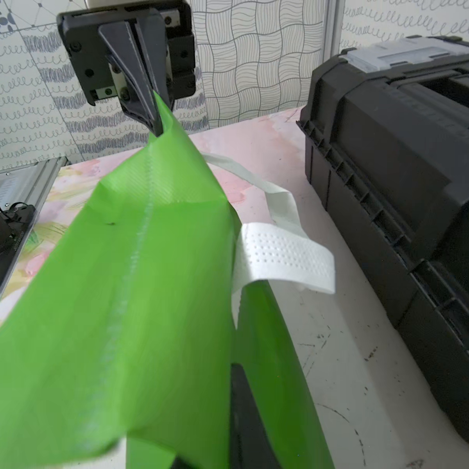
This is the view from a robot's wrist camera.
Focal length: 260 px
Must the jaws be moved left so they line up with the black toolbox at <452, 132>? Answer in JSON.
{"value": false}
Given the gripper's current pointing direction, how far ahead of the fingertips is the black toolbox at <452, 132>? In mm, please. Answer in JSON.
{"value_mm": 138}
